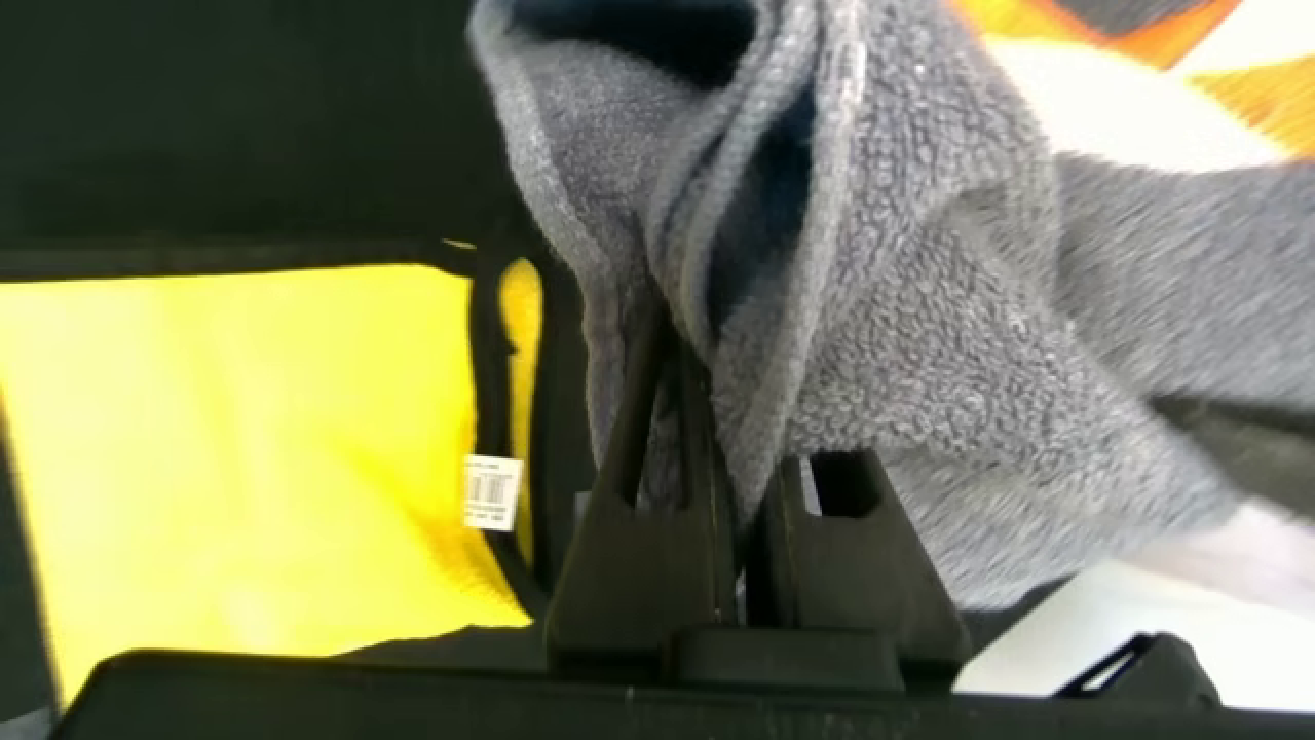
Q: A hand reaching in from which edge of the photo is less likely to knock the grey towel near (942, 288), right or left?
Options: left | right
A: left
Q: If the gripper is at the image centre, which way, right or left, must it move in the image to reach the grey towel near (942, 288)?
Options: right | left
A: right
